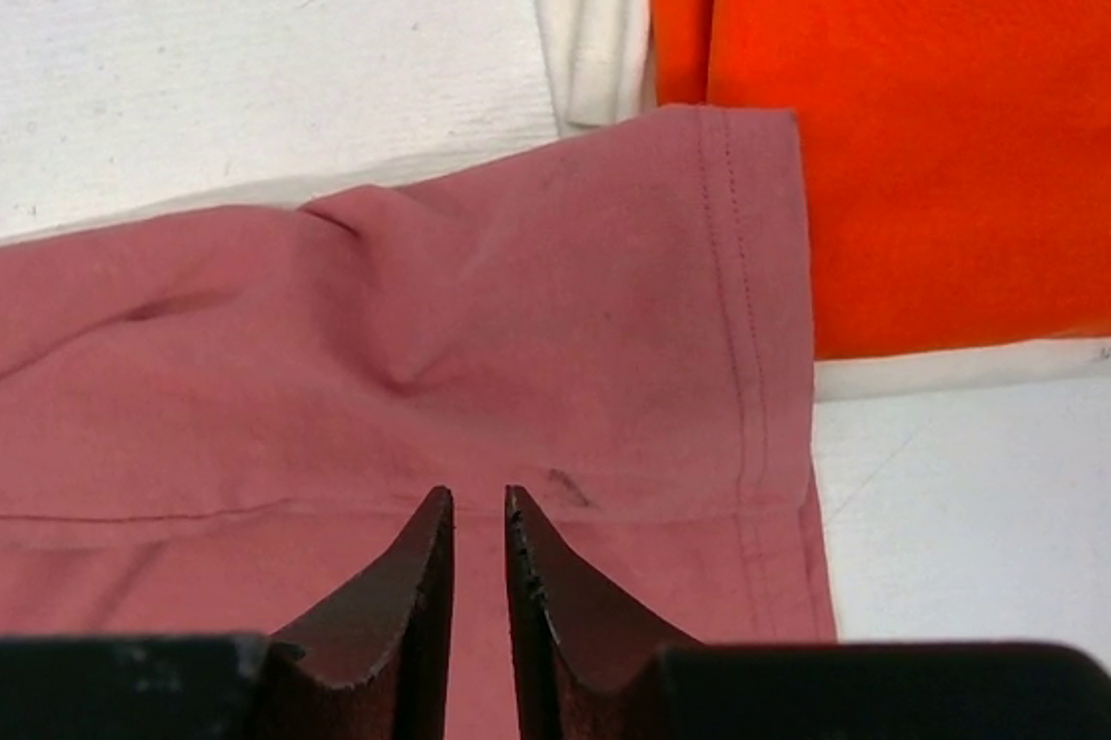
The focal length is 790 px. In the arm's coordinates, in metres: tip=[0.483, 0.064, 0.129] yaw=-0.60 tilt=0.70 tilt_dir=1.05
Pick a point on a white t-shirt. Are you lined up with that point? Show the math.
White t-shirt: pixel (591, 2)
Where the gripper would land if it went straight down: (502, 409)
Gap right in the image ≈ 0.024 m
Gap up in the image ≈ 0.114 m
Image right, in the arm's axes = (cos(yaw), sin(yaw)) = (cos(-0.60), sin(-0.60)) = (0.825, -0.565)
Image up, in the arm's axes = (-sin(yaw), cos(yaw)) = (0.565, 0.825)
Move = gap right × image right + gap up × image up = 0.024 × (0.825, -0.565) + 0.114 × (0.565, 0.825) = (0.084, 0.080) m
Target = tip + move = (0.483, 0.064) + (0.084, 0.080) = (0.567, 0.144) m
Length of the move = √(0.084² + 0.080²) = 0.116 m
Lined up (within 0.02 m)? 0.116 ≥ 0.02, so no
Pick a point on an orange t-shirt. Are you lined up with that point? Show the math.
Orange t-shirt: pixel (912, 100)
Where the gripper would land if it went straight down: (502, 409)
Gap right in the image ≈ 0.099 m
Gap up in the image ≈ 0.080 m
Image right, in the arm's axes = (cos(yaw), sin(yaw)) = (cos(-0.60), sin(-0.60)) = (0.825, -0.565)
Image up, in the arm's axes = (-sin(yaw), cos(yaw)) = (0.565, 0.825)
Move = gap right × image right + gap up × image up = 0.099 × (0.825, -0.565) + 0.080 × (0.565, 0.825) = (0.127, 0.010) m
Target = tip + move = (0.483, 0.064) + (0.127, 0.010) = (0.610, 0.074) m
Length of the move = √(0.127² + 0.010²) = 0.127 m
Lined up (within 0.02 m)? 0.127 ≥ 0.02, so no
